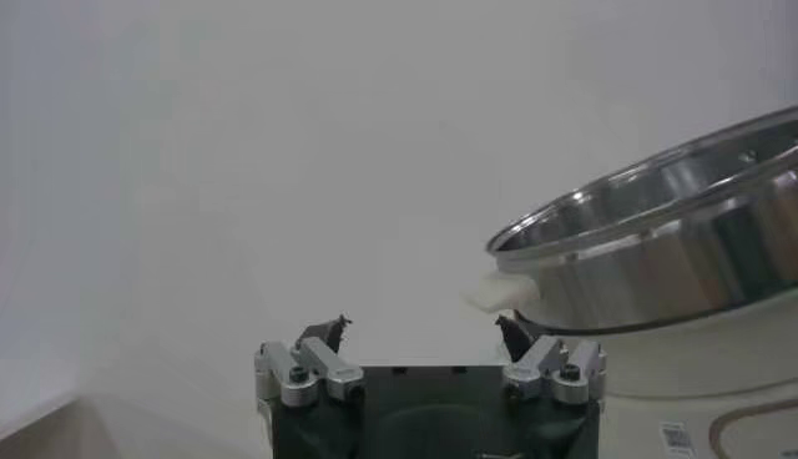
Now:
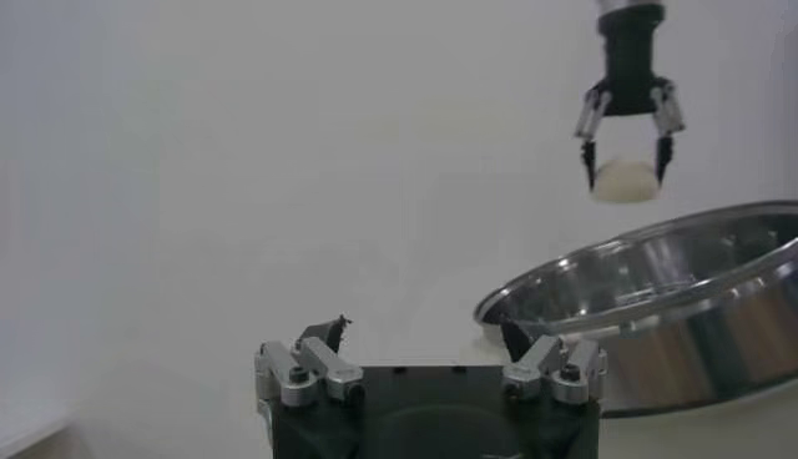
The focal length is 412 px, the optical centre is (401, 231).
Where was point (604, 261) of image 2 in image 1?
[619, 191]
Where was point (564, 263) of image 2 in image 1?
[579, 196]
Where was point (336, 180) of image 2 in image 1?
[335, 132]
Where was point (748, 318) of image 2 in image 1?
[778, 214]
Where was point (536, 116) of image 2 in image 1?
[540, 52]
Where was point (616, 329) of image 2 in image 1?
[636, 238]
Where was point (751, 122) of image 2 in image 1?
[769, 45]
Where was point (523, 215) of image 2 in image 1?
[529, 157]
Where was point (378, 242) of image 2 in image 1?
[383, 194]
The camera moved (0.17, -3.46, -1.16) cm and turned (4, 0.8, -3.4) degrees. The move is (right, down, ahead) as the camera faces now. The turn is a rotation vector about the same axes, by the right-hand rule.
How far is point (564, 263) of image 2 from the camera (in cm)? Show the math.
Match in image 1: (579, 196)
Lens distortion: small
Corrected for the turn = (579, 196) rotated by (-4, -0.8, 3.4) degrees = (573, 235)
Shift in y = 235 - 263 = -28 px
Pixels from centre = 235 - 231 = 4 px
Depth = (focal length * move down - pixels from centre * move ahead) / shift = (412 * (-3.46) - 4 * (-1.16)) / (-28) = (-1425.52 - (-4.64)) / (-28) = -1420.88 / (-28) = 50.7 cm
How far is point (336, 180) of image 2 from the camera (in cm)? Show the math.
Match in image 1: (335, 132)
Lens distortion: small
Corrected for the turn = (335, 132) rotated by (-4, -0.8, 3.4) degrees = (335, 158)
Shift in y = 158 - 180 = -22 px
Pixels from centre = 158 - 231 = -73 px
Depth = (focal length * move down - pixels from centre * move ahead) / shift = (412 * (-3.46) - (-73) * (-1.16)) / (-22) = (-1425.52 - 84.68) / (-22) = -1510.2 / (-22) = 68.6 cm
